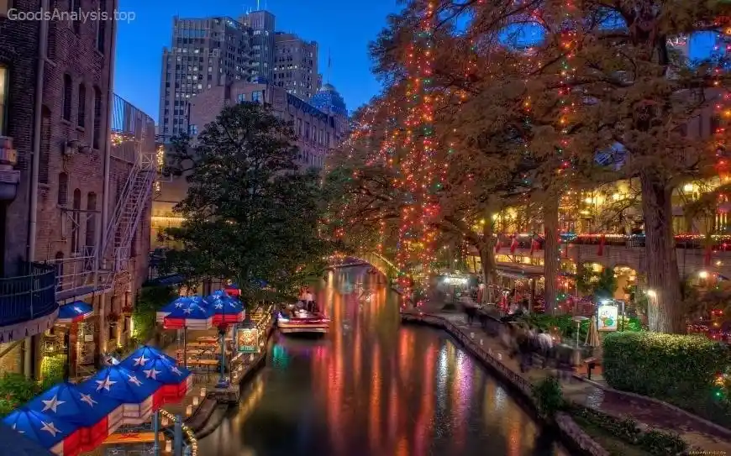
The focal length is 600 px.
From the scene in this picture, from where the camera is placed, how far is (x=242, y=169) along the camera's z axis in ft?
90.0

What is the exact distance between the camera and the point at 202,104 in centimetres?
7075

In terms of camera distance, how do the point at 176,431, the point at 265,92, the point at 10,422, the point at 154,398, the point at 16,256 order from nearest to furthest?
1. the point at 10,422
2. the point at 154,398
3. the point at 176,431
4. the point at 16,256
5. the point at 265,92

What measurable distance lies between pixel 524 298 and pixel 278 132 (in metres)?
19.0

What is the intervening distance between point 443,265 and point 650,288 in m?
33.8

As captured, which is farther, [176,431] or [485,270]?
[485,270]

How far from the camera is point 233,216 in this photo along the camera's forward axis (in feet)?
90.5

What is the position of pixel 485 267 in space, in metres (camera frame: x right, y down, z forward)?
(7.51, 2.48, 37.59)

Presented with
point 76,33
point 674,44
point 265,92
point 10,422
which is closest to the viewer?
point 10,422

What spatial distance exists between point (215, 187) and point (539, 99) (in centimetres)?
1646

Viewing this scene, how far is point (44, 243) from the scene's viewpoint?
57.5 ft

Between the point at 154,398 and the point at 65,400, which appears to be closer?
the point at 65,400

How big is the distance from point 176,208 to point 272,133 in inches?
238

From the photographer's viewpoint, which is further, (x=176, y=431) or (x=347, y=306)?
(x=347, y=306)

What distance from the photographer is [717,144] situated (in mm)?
14062

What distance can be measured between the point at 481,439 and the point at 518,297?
26501 mm

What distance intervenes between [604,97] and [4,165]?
49.1 feet

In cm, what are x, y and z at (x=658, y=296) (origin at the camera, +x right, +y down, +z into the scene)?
(859, 200, 1758)

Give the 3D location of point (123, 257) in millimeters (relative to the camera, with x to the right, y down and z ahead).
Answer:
(-8930, 1087, 22156)

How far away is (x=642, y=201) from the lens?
59.4 ft

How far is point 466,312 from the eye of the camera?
3953cm

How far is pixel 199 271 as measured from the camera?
87.3 ft

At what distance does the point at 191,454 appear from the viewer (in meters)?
13.5
